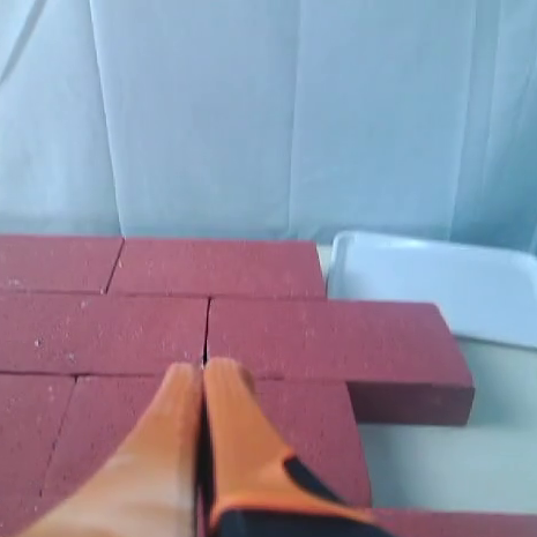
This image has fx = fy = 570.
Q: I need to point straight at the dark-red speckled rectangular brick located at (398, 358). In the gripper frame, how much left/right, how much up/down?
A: right by 7.1 in, then down by 7.9 in
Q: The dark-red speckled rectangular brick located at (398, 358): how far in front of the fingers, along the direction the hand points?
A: 13.9 in
